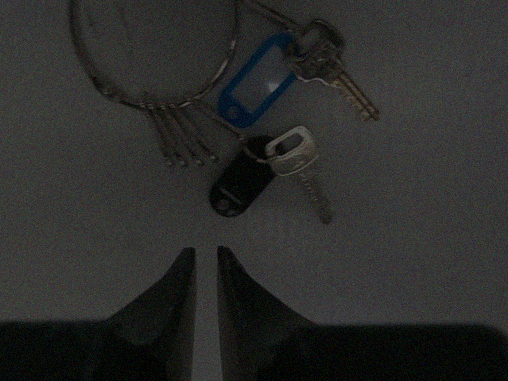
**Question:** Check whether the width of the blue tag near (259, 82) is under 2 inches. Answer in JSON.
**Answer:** {"estimate": true}

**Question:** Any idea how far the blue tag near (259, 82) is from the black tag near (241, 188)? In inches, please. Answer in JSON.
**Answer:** {"estimate_in": 2.1}

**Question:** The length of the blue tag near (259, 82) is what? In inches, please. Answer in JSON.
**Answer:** {"estimate_in": 1.6}

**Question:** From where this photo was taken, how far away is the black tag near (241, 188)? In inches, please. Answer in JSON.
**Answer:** {"estimate_in": 7.5}

